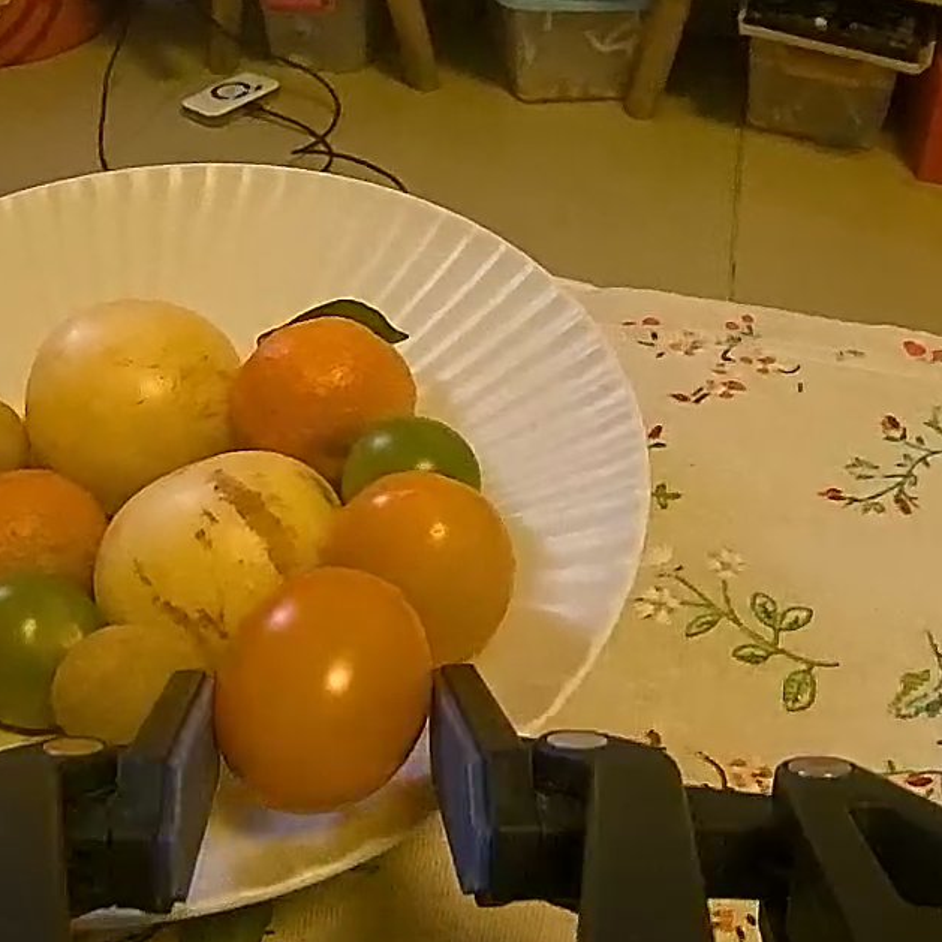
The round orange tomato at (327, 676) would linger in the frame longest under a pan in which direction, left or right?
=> left
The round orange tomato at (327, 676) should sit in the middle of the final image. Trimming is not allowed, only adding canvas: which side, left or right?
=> left
